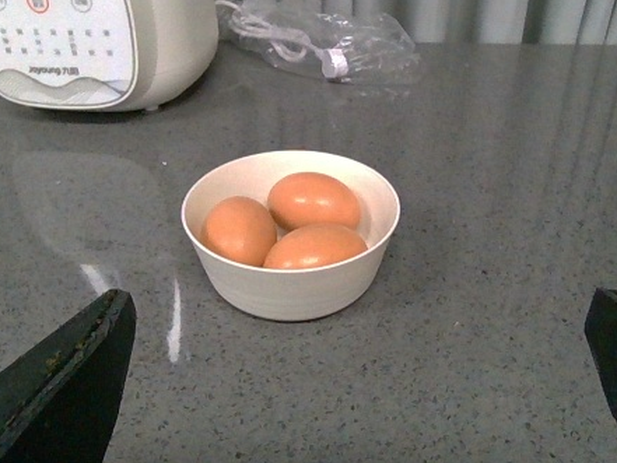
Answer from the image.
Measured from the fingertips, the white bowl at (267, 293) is 175 millimeters away.
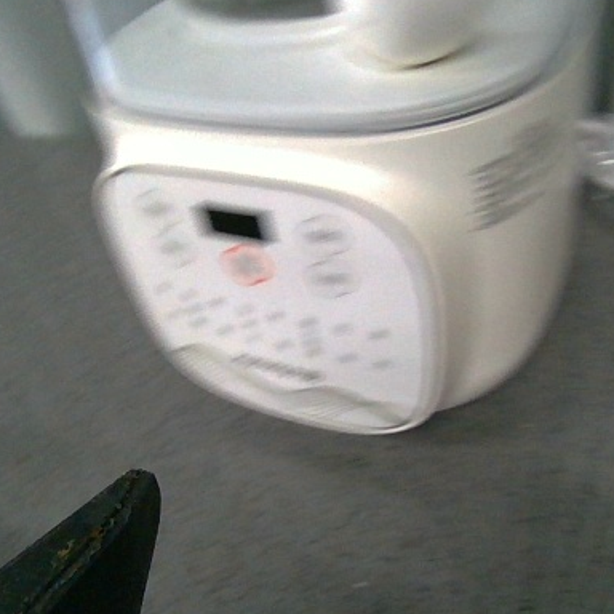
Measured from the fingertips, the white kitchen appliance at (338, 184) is 130 millimeters away.
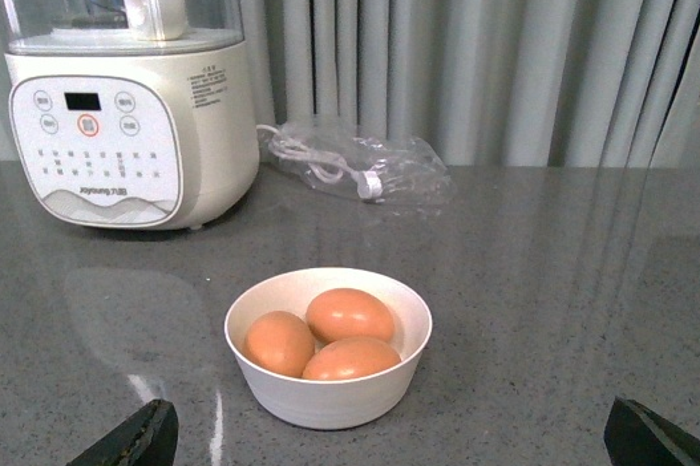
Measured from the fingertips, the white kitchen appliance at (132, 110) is 416 millimeters away.
